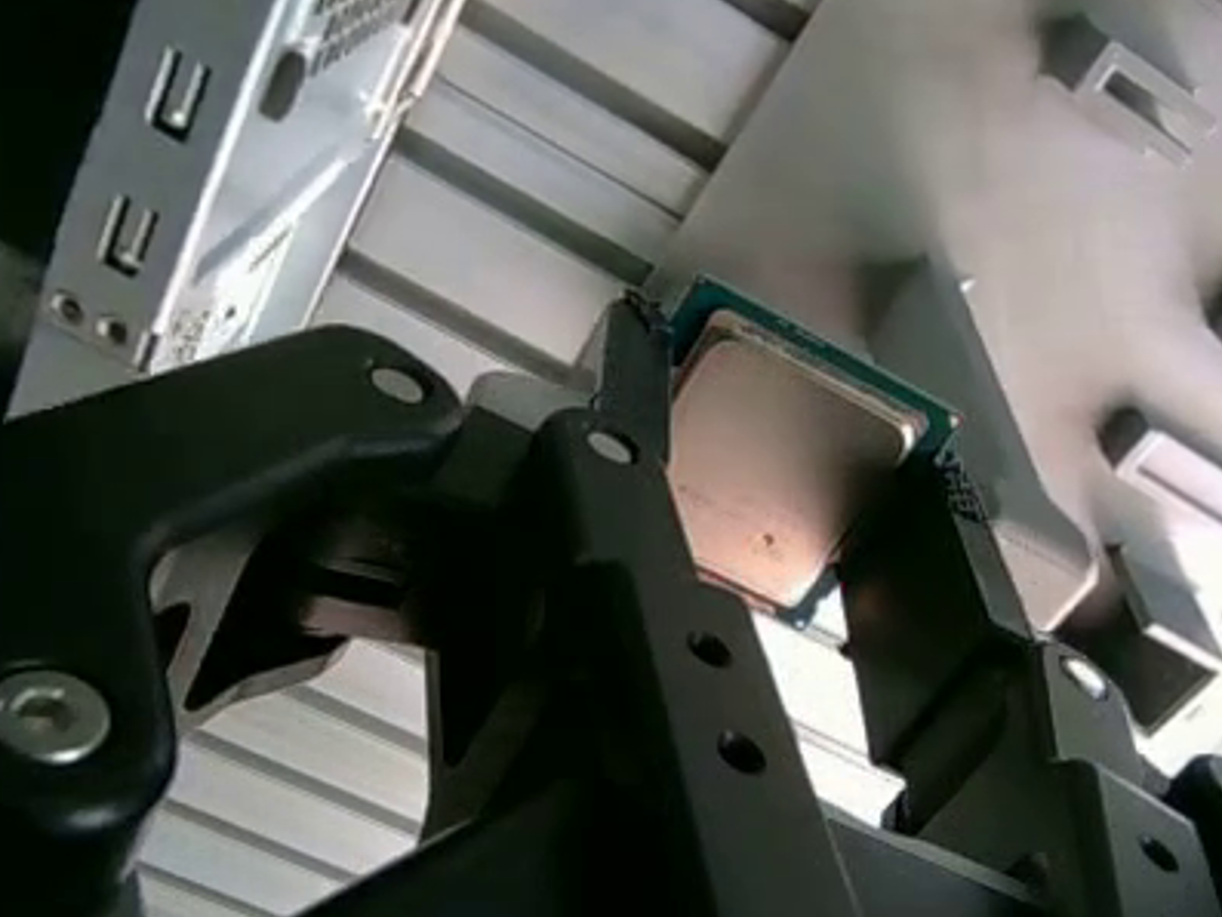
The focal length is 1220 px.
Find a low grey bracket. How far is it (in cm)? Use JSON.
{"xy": [1112, 84], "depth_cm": 29.6}
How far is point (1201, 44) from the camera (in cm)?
30.7
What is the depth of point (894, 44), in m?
0.309
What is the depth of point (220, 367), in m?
0.099
